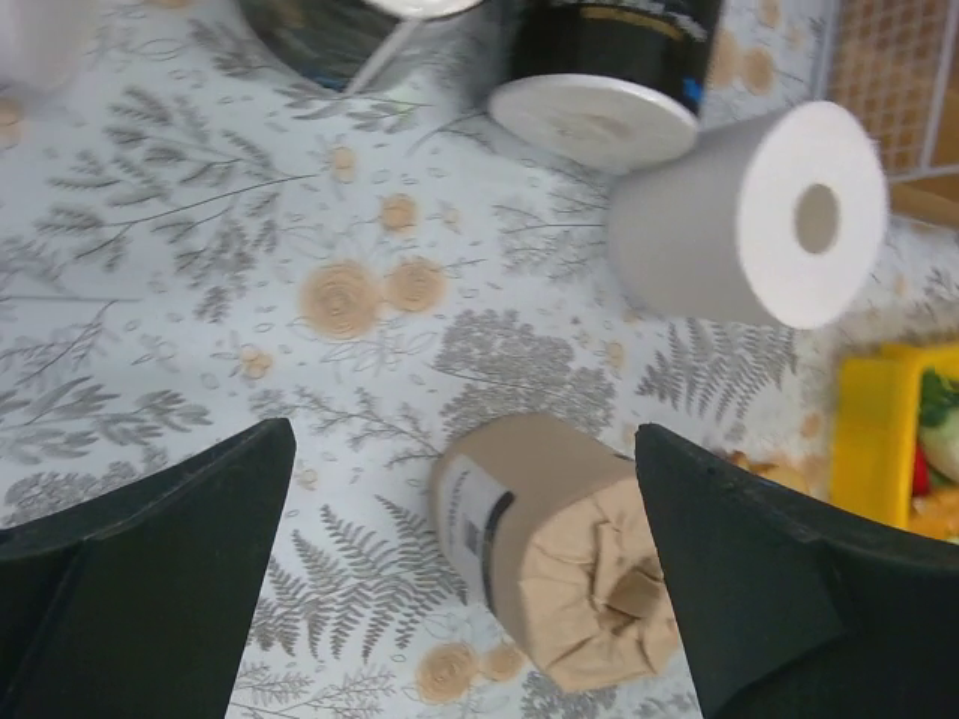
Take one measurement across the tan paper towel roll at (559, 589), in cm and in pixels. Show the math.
Actual span ≈ 14.2 cm
Edges: (513, 417), (586, 689)
Span in the image = √((586 - 513)² + (689 - 417)²) = 282 px
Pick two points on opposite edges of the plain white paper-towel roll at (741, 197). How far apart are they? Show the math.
Actual span ≈ 10.3 cm
Edges: (722, 129), (777, 322)
Span in the image = √((777 - 722)² + (322 - 129)²) = 201 px
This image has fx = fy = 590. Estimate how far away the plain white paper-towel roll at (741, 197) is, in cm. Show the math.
Depth = focal length × actual span / span in the image = 590 × 10.3 / 201 = 30.2 cm
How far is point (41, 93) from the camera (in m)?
0.239
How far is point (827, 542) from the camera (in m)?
0.073
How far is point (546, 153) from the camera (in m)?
0.337
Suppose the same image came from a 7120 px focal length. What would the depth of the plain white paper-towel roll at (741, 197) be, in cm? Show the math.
Depth = focal length × actual span / span in the image = 7120 × 10.3 / 201 = 364.9 cm
